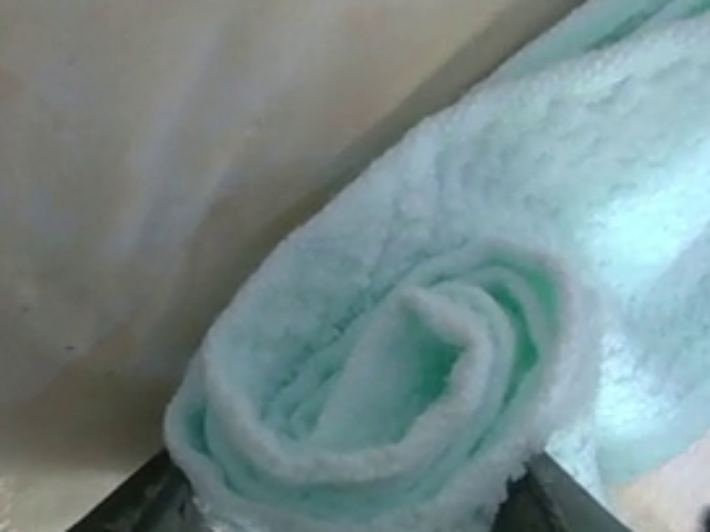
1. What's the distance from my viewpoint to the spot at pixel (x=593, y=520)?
110 millimetres.
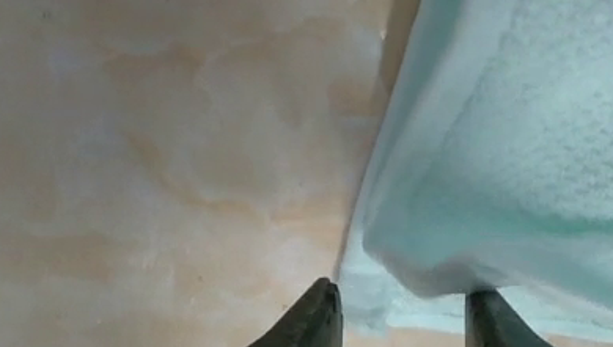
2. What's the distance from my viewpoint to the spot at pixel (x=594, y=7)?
129 millimetres.
